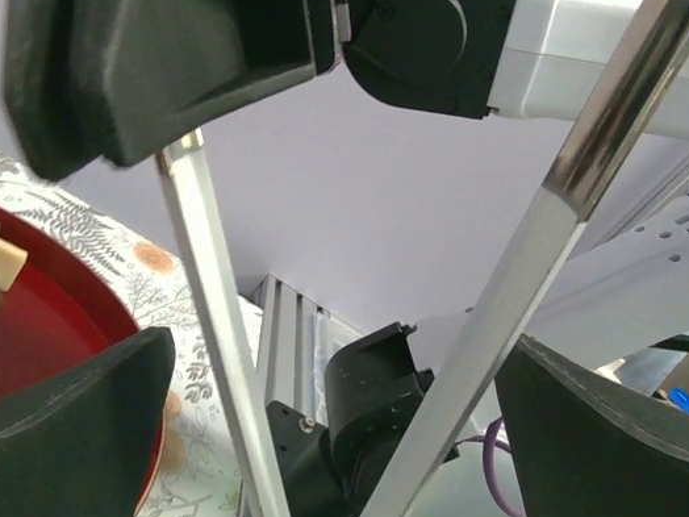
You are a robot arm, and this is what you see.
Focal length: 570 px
Query: depth check: point (334,403) beyond point (470,465)?
Result: no
Query: depth check: point (510,412) beyond point (655,275)?
Result: no
Query: depth check: point (224,4) beyond point (80,325)?
Result: no
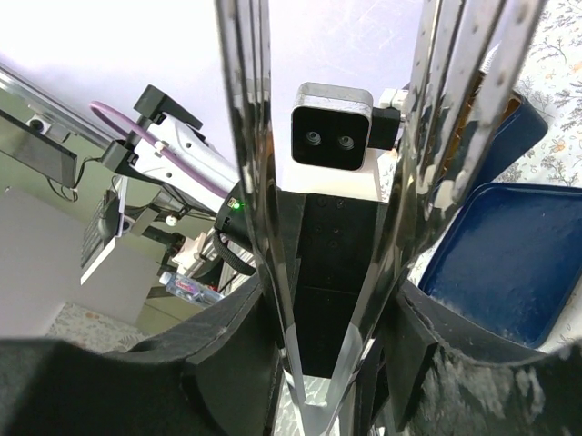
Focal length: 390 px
Query: depth check: point (144,327) beyond point (216,193)?
Result: yes
Query: depth check: point (135,260) beyond point (25,83)?
Result: yes
Query: depth check: point (38,199) beyond point (156,44)?
Result: yes
